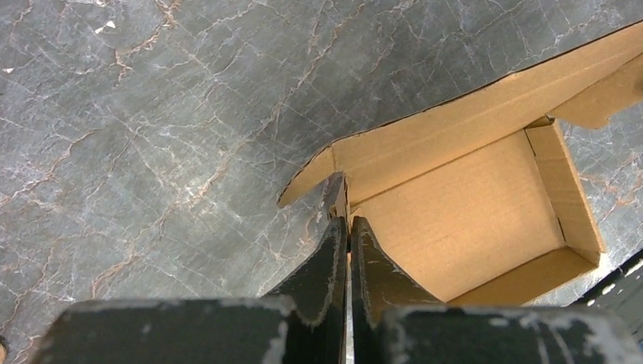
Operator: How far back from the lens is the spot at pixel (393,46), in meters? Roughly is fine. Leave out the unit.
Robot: 0.21
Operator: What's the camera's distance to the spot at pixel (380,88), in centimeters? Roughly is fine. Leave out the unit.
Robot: 21
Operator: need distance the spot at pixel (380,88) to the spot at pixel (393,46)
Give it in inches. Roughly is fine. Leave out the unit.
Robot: 1
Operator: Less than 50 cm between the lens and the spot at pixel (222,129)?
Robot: Yes
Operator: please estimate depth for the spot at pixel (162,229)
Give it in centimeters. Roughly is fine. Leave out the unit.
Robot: 21
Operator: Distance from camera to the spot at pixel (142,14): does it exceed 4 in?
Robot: Yes
